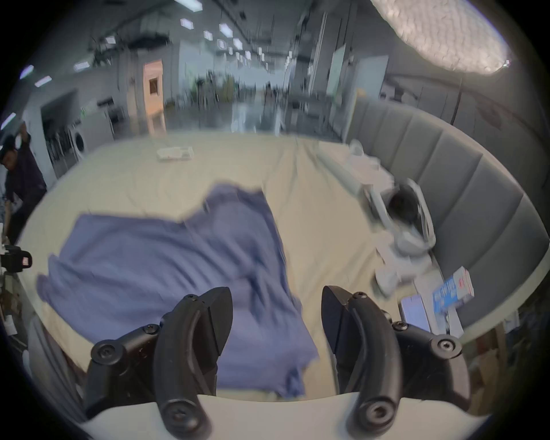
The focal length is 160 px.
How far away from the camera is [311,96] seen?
2.471 metres

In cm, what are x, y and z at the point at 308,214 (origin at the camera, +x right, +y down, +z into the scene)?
(8.7, -1.6, 40.9)

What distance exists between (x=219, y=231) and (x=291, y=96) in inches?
121.41

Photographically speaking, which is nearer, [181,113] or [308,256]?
[308,256]

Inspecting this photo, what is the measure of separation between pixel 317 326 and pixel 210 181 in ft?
1.505

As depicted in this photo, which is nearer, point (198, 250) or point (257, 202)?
point (198, 250)

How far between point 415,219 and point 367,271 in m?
0.321

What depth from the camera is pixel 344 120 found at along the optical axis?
9.534 ft

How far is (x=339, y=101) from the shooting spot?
274.2 centimetres

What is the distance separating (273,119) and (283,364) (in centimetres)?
447.8

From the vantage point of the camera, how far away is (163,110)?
4.583 m

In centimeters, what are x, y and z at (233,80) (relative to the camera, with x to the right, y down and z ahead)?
(-160.0, -533.9, 461.0)

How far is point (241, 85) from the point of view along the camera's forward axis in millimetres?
4810

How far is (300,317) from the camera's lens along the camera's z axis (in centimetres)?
21.7

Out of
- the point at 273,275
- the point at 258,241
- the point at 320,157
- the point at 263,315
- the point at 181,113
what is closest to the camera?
the point at 263,315

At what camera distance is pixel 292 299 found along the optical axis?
0.822ft

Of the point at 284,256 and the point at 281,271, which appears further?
the point at 284,256

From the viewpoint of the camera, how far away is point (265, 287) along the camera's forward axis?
0.260m

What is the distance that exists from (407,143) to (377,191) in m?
0.273

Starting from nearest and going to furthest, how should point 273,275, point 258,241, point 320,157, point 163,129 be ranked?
point 273,275 < point 258,241 < point 320,157 < point 163,129

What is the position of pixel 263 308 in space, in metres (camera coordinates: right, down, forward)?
(-0.018, 0.137, 0.231)

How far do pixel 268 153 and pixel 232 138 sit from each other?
258mm

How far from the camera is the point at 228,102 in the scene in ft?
16.982
